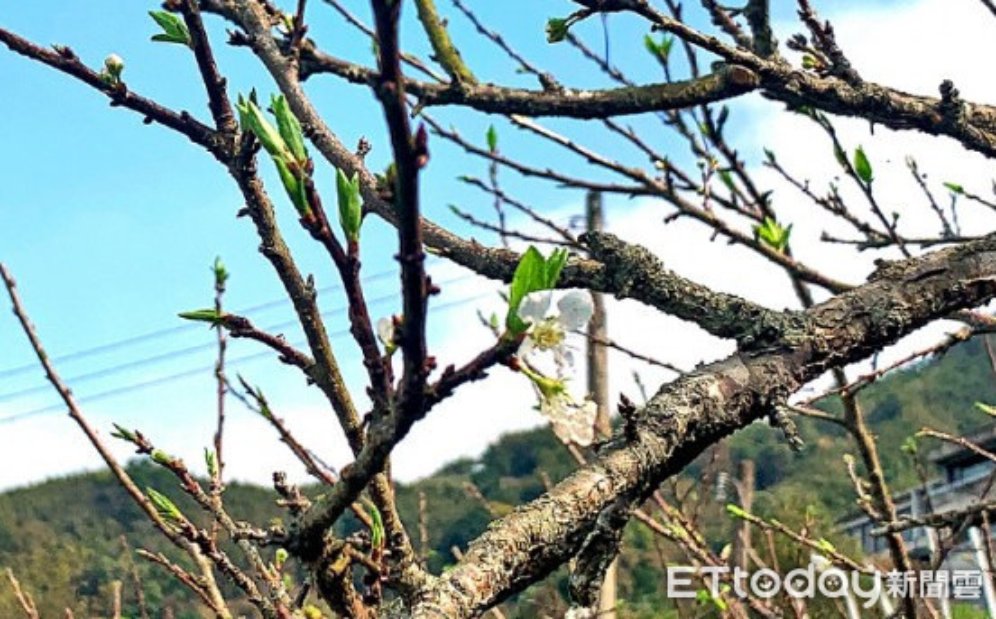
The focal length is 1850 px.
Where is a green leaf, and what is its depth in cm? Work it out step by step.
Position in the image: (533, 282)
Edges: (506, 325), (554, 249)
Apparent size = √((554 − 506)² + (325 − 249)²) = 90 px
Physical size ≈ 2.2 cm
Distance = focal length × physical size / apparent size = 1850 × 2.2 / 90 = 45.2 cm
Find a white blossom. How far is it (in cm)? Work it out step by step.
Position in the image: (553, 323)
Edges: (525, 356), (580, 291)
Apparent size = √((580 − 525)² + (356 − 291)²) = 85 px
Physical size ≈ 2.3 cm
Distance = focal length × physical size / apparent size = 1850 × 2.3 / 85 = 50.1 cm
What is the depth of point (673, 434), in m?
0.537
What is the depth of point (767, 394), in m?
0.584
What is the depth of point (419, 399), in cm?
42.2
